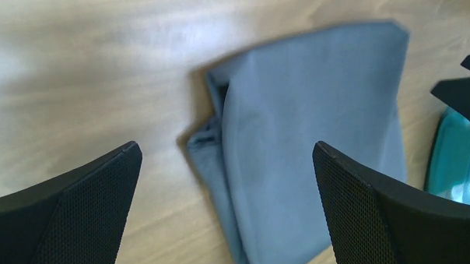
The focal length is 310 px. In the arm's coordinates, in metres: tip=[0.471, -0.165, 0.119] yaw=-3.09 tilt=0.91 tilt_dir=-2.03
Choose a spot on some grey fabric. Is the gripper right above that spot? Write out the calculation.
Grey fabric: at (292, 93)
Going straight down, the gripper lands at: (162, 122)
Gap right in the picture ≈ 0.111 m
Gap up in the picture ≈ 0.018 m
Picture right, in the arm's axes = (cos(yaw), sin(yaw)) = (cos(-3.09), sin(-3.09)) = (-0.999, -0.052)
Picture up, in the arm's axes = (-sin(yaw), cos(yaw)) = (0.052, -0.999)
Move = gap right × picture right + gap up × picture up = 0.111 × (-0.999, -0.052) + 0.018 × (0.052, -0.999) = (-0.110, -0.024) m
New position = tip + move = (0.471, -0.165) + (-0.110, -0.024) = (0.361, -0.189) m
Length of the move = √((-0.110)² + (-0.024)²) = 0.113 m
Lined up (within 0.02 m)? 0.113 ≥ 0.02, so no
